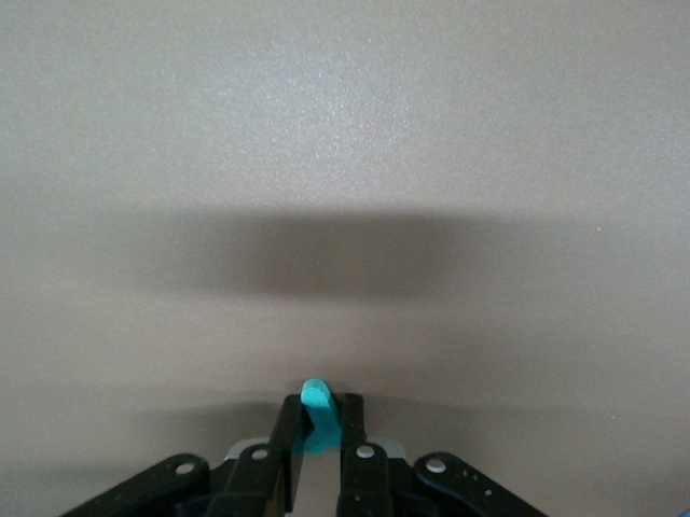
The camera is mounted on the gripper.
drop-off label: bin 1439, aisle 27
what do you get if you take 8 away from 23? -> 23 minus 8 is 15.
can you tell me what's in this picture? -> a black gripper with a teal rounded piece between its jaws is in front of a plain greyish surface with soft shadows on it.
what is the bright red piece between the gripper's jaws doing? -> the piece between the jaws is actually teal, not red, and it's just sitting between them.
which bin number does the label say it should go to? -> it should go to bin 1439.
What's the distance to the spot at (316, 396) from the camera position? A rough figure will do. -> 15 centimeters
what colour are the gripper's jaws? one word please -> black
